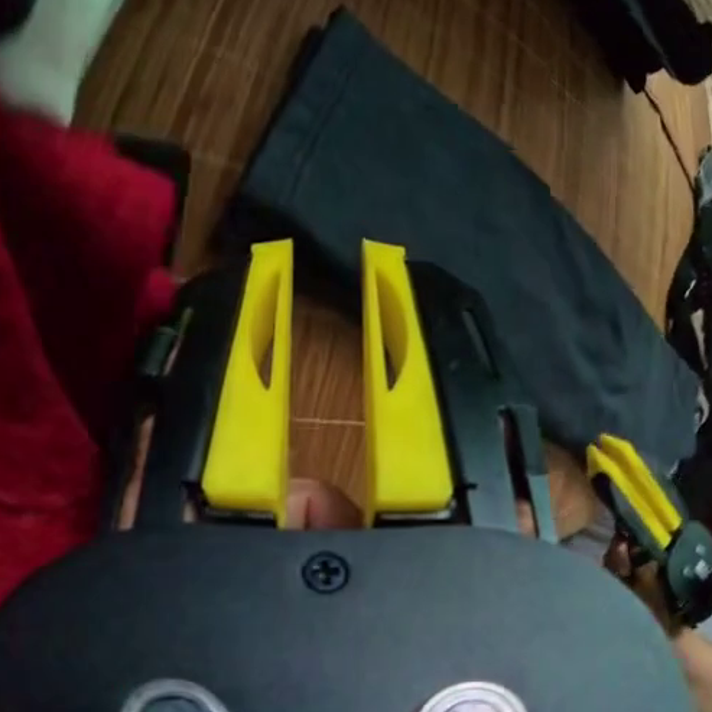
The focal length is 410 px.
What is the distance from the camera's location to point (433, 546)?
0.191 ft

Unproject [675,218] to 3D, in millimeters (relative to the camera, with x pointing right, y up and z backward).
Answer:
(741, 263, -739)

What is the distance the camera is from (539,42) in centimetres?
39.5

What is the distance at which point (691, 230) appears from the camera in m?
0.829

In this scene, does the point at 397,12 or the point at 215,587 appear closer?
the point at 215,587

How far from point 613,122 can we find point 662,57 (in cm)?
14.4

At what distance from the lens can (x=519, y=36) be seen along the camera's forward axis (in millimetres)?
372

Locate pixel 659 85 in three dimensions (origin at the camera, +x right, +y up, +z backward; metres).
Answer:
(0.754, 0.583, -0.675)

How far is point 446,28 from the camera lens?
1.035 ft

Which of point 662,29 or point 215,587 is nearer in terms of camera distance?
point 215,587

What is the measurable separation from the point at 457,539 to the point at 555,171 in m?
0.503

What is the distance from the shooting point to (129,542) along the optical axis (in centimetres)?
5.4

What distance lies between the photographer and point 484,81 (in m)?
0.350

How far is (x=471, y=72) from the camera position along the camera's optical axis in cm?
34.0

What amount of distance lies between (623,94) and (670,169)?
0.297 meters

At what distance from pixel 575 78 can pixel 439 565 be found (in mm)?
652

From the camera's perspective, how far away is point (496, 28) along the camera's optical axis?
34.8 cm

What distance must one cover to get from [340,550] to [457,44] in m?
0.443

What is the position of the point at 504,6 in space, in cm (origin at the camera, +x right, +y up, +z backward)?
(19.3, 40.3, -35.2)

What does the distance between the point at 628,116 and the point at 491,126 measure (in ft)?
1.503
